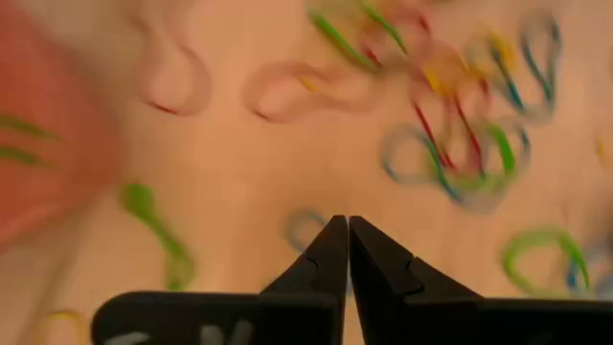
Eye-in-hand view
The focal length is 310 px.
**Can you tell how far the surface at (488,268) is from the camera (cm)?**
22.8 cm

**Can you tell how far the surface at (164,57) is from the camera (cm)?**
21.1 cm

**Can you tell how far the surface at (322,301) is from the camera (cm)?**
3.4 cm

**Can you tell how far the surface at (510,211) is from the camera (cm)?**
23.2 cm

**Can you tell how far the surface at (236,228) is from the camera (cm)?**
21.1 cm

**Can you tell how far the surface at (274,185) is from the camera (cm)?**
21.5 cm

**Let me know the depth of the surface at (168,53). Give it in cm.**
21.2 cm

